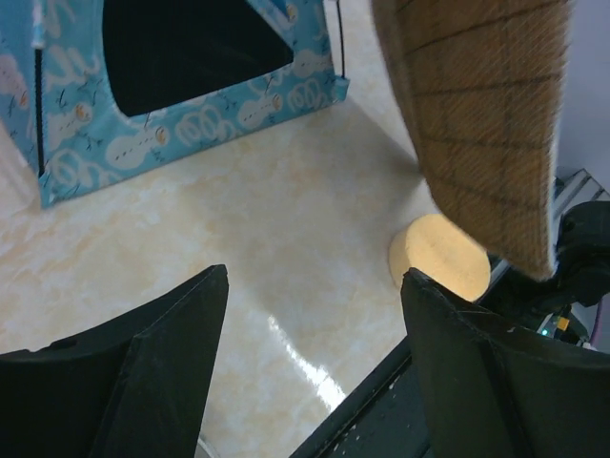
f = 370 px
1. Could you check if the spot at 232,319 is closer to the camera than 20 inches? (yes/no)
Yes
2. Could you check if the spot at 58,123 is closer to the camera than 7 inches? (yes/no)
No
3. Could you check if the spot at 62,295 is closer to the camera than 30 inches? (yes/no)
Yes
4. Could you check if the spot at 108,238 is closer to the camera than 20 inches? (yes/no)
Yes
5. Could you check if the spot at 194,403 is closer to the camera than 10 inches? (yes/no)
Yes
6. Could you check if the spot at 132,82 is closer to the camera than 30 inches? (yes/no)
Yes
